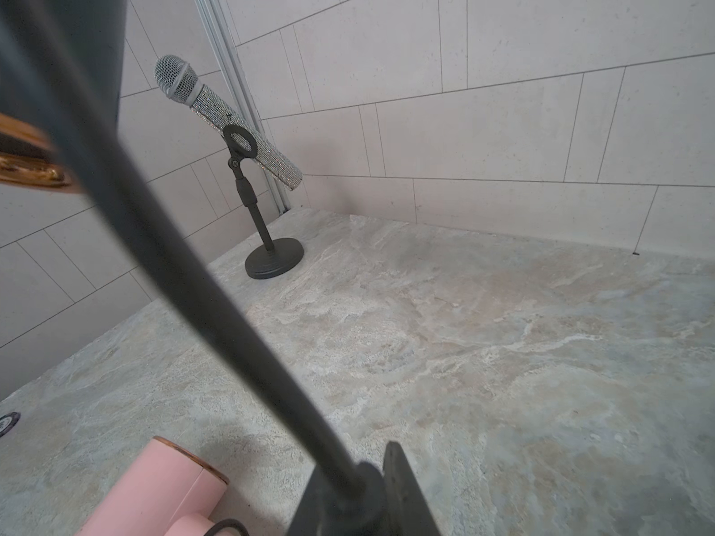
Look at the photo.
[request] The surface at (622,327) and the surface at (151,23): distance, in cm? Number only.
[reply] 88.2
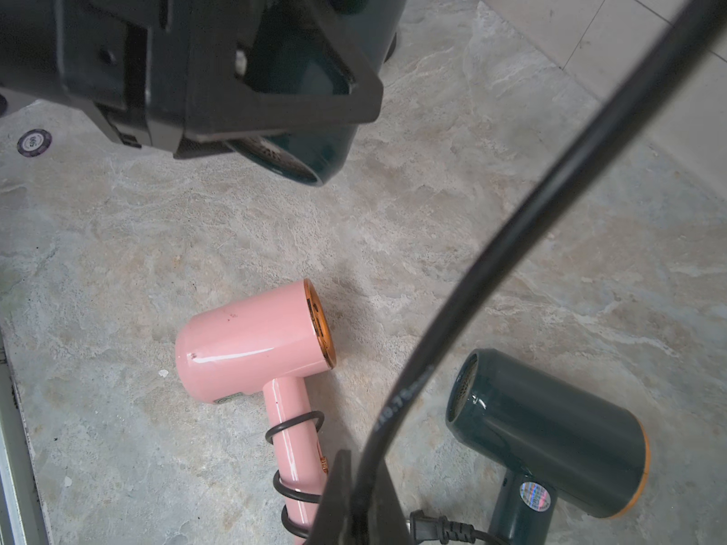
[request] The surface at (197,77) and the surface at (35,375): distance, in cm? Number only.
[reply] 38.3
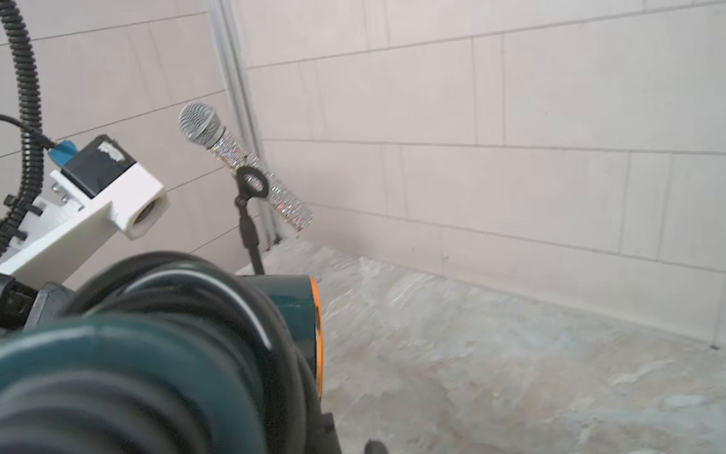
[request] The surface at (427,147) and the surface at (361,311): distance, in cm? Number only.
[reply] 25.1
